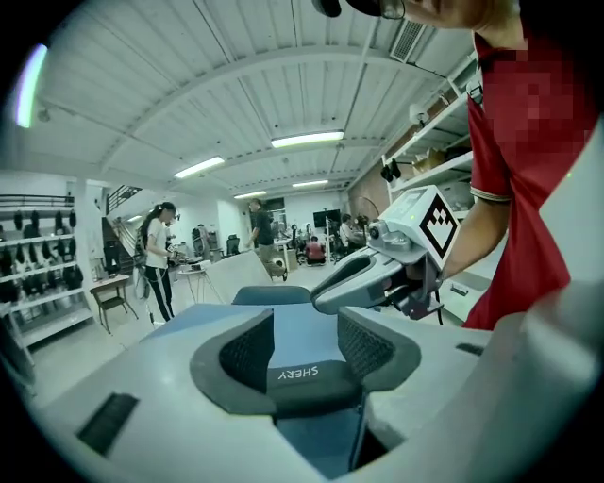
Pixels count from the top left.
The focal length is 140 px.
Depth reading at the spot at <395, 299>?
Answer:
around 0.4 ft
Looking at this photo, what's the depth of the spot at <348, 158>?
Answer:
around 12.0 ft
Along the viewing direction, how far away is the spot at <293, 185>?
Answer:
around 15.6 ft
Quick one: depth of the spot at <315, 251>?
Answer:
around 12.7 ft
